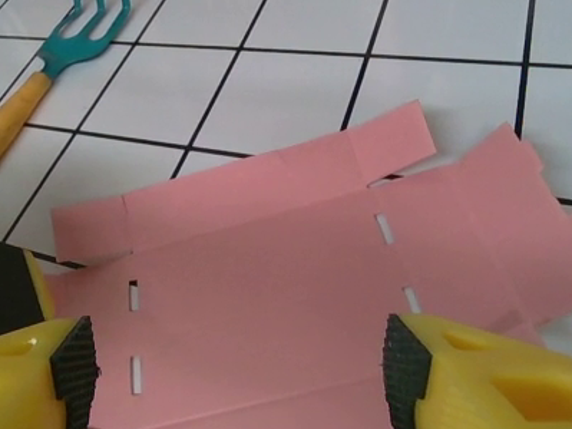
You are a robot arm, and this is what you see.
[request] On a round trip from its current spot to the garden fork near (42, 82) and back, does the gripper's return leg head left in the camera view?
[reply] no
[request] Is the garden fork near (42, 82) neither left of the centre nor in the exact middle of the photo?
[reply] no
